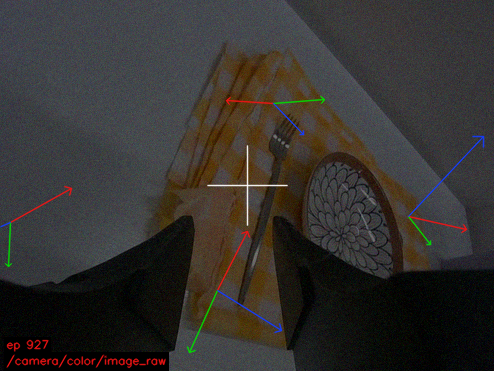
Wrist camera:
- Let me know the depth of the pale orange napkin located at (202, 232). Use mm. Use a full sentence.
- From the viewpoint of this photo, the pale orange napkin located at (202, 232) is 239 millimetres away.
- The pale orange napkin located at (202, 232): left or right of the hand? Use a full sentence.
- In the photo, the pale orange napkin located at (202, 232) is found to the left of the gripper.
